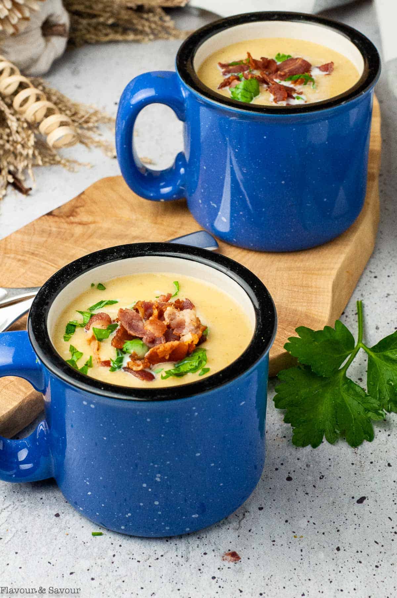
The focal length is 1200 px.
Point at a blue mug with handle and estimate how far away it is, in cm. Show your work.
Pixel: (259, 143)
Edge pixels: (116, 128), (367, 152)
Size in pixels = √((367 - 116)² + (152 - 128)²) = 252 px
Real size ≈ 13.3 cm
Distance = focal length × real size / size in pixels = 1200 × 13.3 / 252 = 63.3 cm
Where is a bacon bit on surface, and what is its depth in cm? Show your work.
Pixel: (167, 352)
Edge pixels: (145, 357), (188, 346)
Size in pixels = √((188 - 145)² + (357 - 346)²) = 44 px
Real size ≈ 1.9 cm
Distance = focal length × real size / size in pixels = 1200 × 1.9 / 44 = 51.8 cm
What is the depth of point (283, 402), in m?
0.563
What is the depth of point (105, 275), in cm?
54.6
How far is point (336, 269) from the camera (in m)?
0.636
